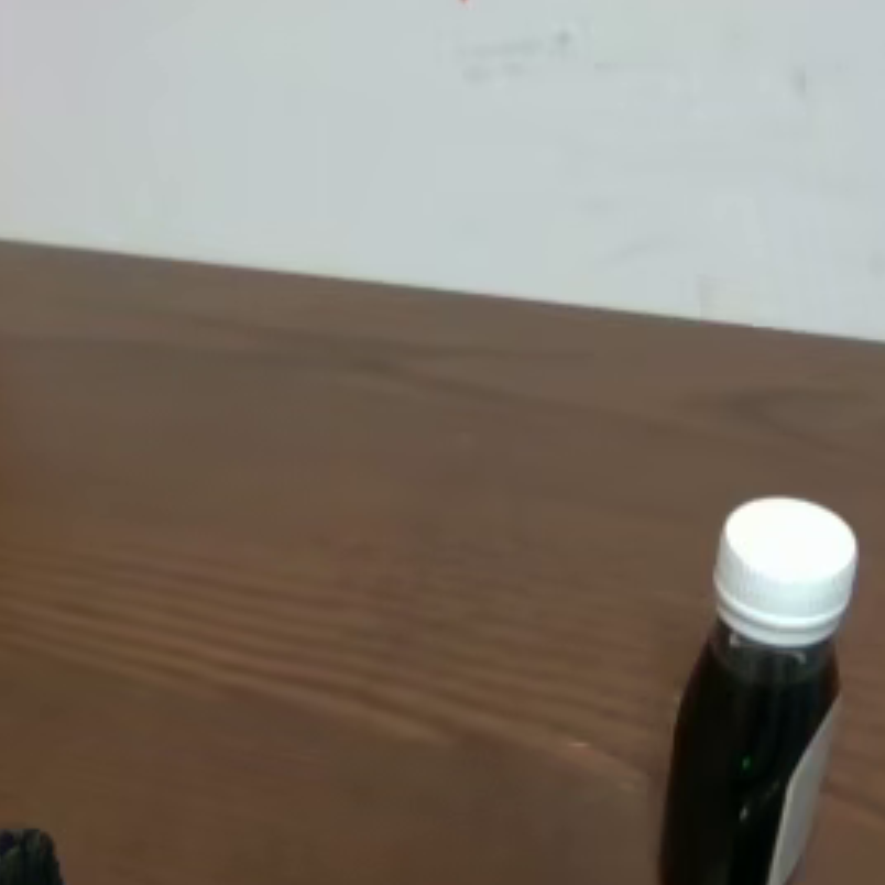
**Plotting raw top-origin pixel (x, y) centers on a standard y-up chart, which point sits nearer the chart's bottom, the white cap at (787, 546) or the dark bottle at (764, 681)?**
the white cap

**Suppose the picture is shown in a mirror. Does the white cap at (787, 546) then appear on the left?**
yes

